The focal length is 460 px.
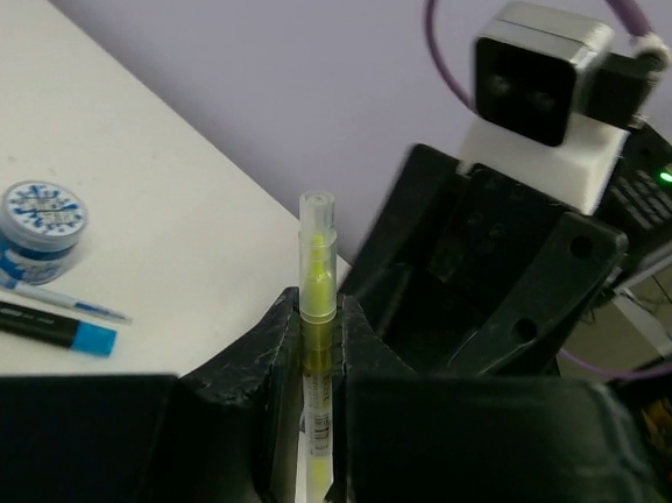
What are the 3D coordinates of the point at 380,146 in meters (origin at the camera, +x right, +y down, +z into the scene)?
(0.070, -0.166, 0.719)

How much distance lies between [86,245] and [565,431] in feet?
1.696

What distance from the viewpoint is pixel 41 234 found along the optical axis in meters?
0.367

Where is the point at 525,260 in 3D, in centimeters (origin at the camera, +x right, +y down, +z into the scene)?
(7.1, 0.3, 16.9)

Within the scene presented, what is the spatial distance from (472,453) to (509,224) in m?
0.155

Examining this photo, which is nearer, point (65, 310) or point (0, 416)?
point (0, 416)

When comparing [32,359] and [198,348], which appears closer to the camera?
[32,359]

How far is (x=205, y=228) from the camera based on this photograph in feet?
1.978

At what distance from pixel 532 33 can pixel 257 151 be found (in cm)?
65.5

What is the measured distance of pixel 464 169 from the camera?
0.193m

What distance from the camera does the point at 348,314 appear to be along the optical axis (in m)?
0.119

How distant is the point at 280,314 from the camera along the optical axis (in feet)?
0.389

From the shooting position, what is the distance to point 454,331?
185 millimetres

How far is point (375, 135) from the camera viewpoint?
713mm

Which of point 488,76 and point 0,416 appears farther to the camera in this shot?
point 488,76

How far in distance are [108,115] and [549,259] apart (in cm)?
62.8

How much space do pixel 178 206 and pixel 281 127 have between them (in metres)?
0.234

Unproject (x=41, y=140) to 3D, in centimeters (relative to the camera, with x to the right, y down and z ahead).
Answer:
(-33.5, -12.6, 51.7)

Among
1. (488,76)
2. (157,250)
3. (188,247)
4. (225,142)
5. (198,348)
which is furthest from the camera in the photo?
(225,142)

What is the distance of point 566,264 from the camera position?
152mm

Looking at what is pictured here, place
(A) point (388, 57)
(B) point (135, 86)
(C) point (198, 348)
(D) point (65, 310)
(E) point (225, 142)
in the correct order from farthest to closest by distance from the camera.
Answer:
1. (E) point (225, 142)
2. (B) point (135, 86)
3. (A) point (388, 57)
4. (C) point (198, 348)
5. (D) point (65, 310)

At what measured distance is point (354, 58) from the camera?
666mm

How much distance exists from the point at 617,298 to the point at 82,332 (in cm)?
78.2
